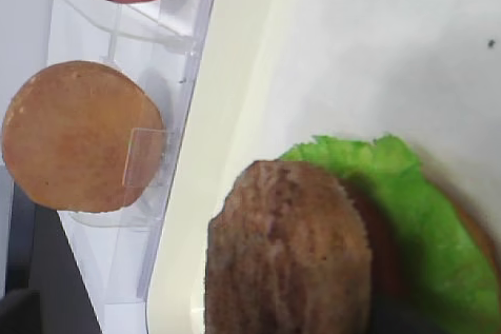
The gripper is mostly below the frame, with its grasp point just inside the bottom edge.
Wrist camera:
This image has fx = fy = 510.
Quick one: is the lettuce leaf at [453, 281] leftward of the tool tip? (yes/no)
no
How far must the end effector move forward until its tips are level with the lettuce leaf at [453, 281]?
around 0.010 m
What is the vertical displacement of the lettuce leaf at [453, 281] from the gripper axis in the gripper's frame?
0.004 m up
